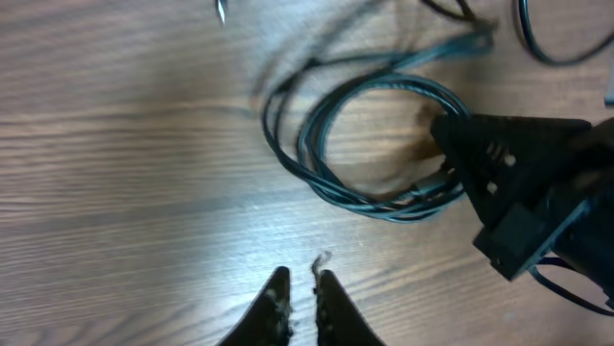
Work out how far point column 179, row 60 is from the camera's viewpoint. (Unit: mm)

198mm

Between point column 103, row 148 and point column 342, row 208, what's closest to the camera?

Point column 103, row 148

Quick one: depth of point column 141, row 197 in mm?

222mm

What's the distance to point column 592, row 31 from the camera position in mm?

249mm

